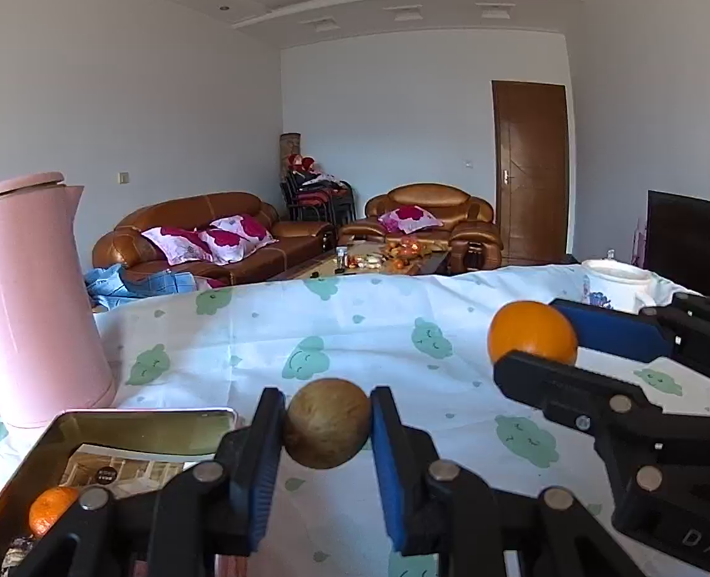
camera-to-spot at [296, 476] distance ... 0.8 feet
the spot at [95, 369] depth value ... 1.0 feet
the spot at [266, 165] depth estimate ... 13.9 feet
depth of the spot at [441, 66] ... 12.5 feet
